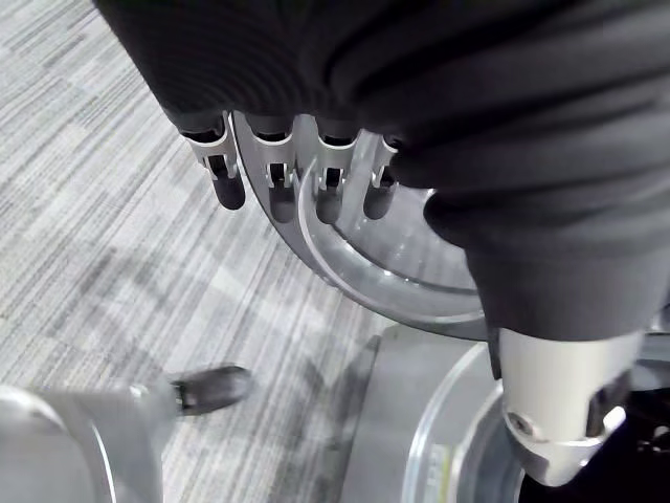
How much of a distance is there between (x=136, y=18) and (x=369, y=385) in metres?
0.700

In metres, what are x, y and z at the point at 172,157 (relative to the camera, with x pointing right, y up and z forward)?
(-0.364, 0.223, 0.679)

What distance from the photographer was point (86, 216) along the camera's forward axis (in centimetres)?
56.9

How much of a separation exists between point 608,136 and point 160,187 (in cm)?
74.1

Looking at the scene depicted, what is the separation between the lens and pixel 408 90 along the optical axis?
0.047 metres

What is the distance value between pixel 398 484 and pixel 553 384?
1.551 feet

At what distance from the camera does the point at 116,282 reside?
0.552 meters

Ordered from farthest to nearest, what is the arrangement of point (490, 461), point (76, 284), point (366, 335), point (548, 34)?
point (366, 335) > point (76, 284) > point (490, 461) > point (548, 34)

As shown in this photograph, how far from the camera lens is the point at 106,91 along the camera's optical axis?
0.671 metres

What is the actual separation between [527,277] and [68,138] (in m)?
0.817

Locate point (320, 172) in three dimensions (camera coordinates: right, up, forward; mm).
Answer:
(-10, 41, 144)

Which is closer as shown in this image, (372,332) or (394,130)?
(394,130)

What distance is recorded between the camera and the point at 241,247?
67.2cm

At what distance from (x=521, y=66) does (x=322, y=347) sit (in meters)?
0.672

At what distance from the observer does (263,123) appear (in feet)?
0.337

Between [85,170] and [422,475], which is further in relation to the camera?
[85,170]

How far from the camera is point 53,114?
60.8 cm

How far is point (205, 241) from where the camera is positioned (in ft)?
2.113

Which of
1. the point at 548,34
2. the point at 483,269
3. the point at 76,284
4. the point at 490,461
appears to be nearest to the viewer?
the point at 548,34

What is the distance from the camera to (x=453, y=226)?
0.060 metres

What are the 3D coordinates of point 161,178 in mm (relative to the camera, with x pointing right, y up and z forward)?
(-372, 171, 652)

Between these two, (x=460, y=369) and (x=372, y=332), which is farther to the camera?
(x=372, y=332)

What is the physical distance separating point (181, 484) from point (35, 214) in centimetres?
51.2
